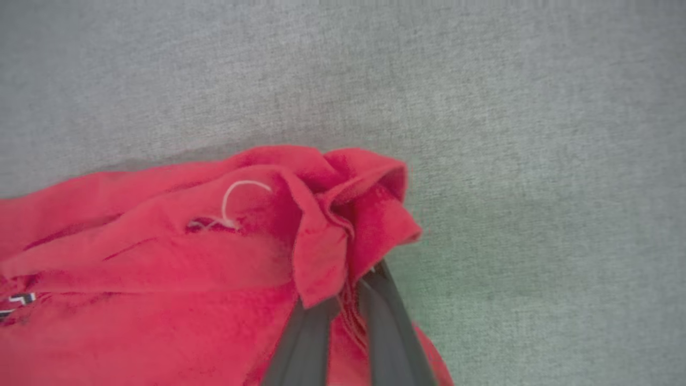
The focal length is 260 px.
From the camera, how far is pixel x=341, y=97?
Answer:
12.3cm
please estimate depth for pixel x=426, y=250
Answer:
11.8cm
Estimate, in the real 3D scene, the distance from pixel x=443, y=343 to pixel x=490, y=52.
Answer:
13.1cm
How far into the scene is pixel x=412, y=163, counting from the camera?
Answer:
11.9cm
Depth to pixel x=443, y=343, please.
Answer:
11.9cm
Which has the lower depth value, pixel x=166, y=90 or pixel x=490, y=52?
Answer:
Pixel x=490, y=52
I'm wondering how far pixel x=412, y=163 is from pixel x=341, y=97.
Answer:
4.5cm
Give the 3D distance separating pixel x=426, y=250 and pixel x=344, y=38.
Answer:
10.5cm
